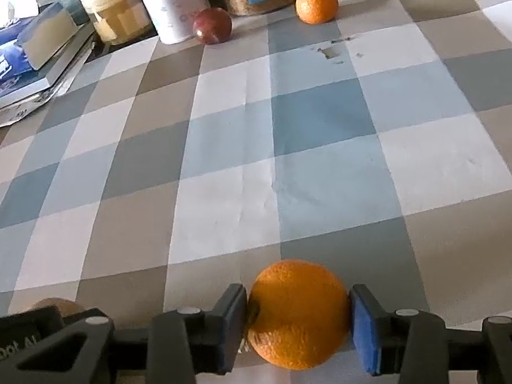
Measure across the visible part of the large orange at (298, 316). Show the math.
Real size ≈ 3.5 cm
Edges: (296, 369), (302, 260)
Apparent size = √((302 − 296)² + (369 − 260)²) = 109 px
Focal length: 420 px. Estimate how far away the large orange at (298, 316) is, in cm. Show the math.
Depth = focal length × real size / apparent size = 420 × 3.5 / 109 = 13.5 cm
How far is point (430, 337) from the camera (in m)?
0.080
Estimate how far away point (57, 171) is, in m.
0.309
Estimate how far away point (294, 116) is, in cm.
27.5
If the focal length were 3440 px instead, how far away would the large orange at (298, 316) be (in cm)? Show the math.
Depth = focal length × real size / apparent size = 3440 × 3.5 / 109 = 110.5 cm
